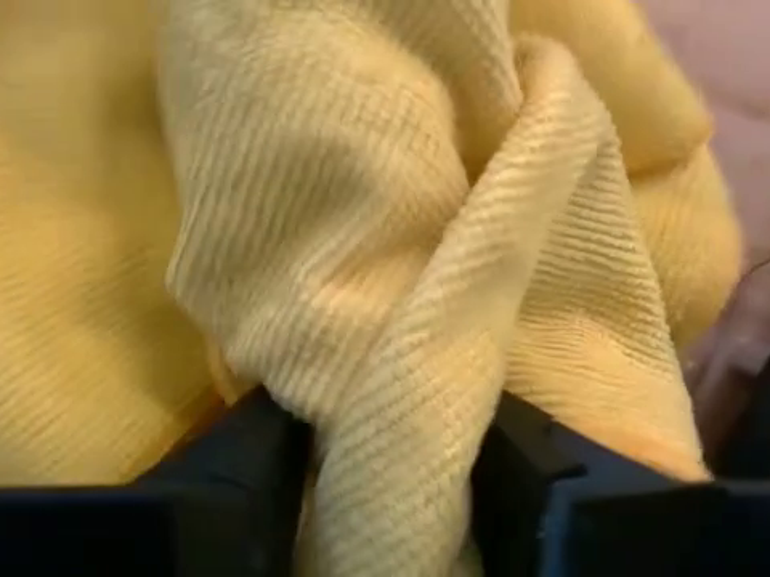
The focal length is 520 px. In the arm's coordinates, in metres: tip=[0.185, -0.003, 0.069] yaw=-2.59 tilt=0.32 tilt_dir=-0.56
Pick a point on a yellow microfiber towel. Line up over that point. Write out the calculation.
Yellow microfiber towel: at (448, 218)
Where the gripper would land: (372, 378)
Gap right in the image ≈ 0.014 m
Gap up in the image ≈ 0.032 m
Image right, in the arm's axes = (cos(yaw), sin(yaw)) = (cos(-2.59), sin(-2.59)) = (-0.852, -0.524)
Image up, in the arm's axes = (-sin(yaw), cos(yaw)) = (0.524, -0.852)
Move = gap right × image right + gap up × image up = 0.014 × (-0.852, -0.524) + 0.032 × (0.524, -0.852) = (0.005, -0.035) m
Target = tip + move = (0.185, -0.003) + (0.005, -0.035) = (0.190, -0.038) m
Distance to move = √(0.005² + (-0.035)²) = 0.035 m
Lined up already (within 0.02 m)? 0.035 ≥ 0.02, so no
